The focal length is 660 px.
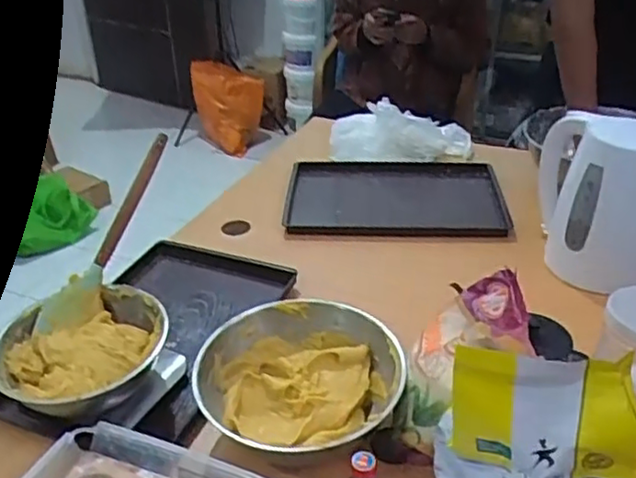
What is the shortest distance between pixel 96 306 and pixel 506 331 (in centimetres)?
48.8

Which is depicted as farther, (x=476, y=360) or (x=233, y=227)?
(x=233, y=227)

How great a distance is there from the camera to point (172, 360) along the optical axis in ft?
2.653

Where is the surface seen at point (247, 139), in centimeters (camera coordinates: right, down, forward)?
(-31.1, -44.1, 292.7)

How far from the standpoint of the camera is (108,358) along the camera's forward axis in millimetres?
730

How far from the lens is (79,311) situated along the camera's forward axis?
808 mm

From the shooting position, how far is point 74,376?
0.711 m

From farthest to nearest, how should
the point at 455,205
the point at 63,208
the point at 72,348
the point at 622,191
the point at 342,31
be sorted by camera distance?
1. the point at 63,208
2. the point at 342,31
3. the point at 455,205
4. the point at 622,191
5. the point at 72,348

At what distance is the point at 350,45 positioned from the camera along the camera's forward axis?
2.190 meters

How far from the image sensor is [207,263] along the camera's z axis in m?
1.011

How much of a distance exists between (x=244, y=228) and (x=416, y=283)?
300mm

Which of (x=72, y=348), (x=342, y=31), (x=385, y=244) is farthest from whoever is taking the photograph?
(x=342, y=31)

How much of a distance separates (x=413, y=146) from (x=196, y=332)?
60.5 centimetres

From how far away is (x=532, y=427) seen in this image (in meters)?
0.553

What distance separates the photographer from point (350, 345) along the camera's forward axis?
78.3cm

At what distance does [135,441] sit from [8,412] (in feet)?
0.615

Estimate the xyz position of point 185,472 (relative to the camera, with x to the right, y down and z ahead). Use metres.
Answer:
(-0.128, 0.224, 0.637)

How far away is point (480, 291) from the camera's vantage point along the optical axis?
0.700 metres

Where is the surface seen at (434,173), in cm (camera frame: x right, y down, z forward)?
(21.7, -12.3, 123.7)

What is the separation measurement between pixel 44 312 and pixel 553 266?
0.712 metres

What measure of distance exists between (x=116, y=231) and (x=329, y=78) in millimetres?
1653

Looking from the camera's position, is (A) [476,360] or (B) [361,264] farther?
(B) [361,264]

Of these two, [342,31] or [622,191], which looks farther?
[342,31]
